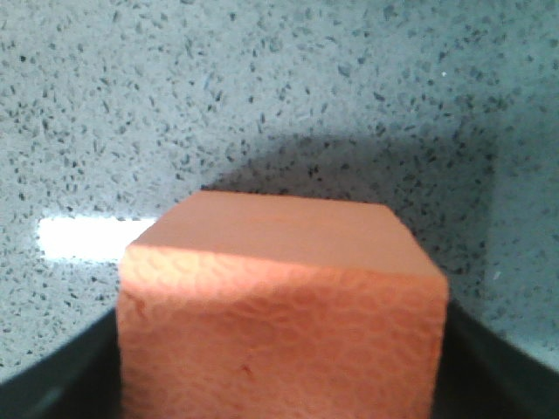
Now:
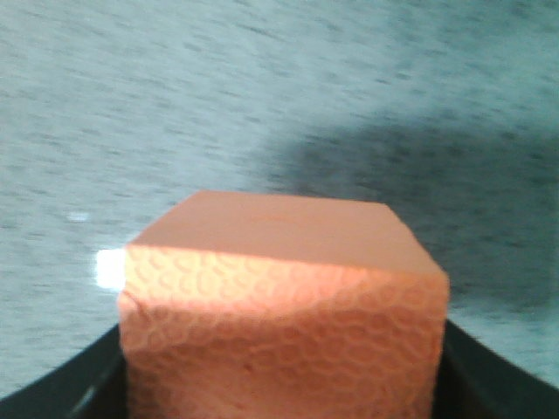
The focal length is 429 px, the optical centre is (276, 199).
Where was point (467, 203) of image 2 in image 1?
[301, 161]
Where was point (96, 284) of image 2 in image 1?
out of view
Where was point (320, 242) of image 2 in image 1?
moved
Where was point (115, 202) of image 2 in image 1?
out of view
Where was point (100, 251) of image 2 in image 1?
out of view
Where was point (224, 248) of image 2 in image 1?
moved
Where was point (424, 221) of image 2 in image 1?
[252, 185]
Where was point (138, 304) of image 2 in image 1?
moved
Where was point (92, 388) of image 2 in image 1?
on the gripper
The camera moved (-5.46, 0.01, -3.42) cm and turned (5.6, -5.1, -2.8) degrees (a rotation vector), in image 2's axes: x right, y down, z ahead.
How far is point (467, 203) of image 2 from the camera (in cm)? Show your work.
Same point in image 1: (301, 161)
Lens distortion: small
Corrected for the turn = (301, 161) rotated by (-5.6, 5.1, 2.8) degrees = (340, 205)
Parallax in x = 340 − 467 = -127 px
Pixels from centre = 340 − 276 = 64 px
Depth = (focal length × move right − pixels from centre × move ahead) / parallax = (429 × (-5.46) − 64 × (-3.42)) / (-127) = (-2342.34 − (-218.88)) / (-127) = -2123.46 / (-127) = 16.7 cm
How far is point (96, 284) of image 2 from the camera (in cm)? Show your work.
Same point in image 1: out of view, so can't triangulate
Depth ≈ 19.8 cm
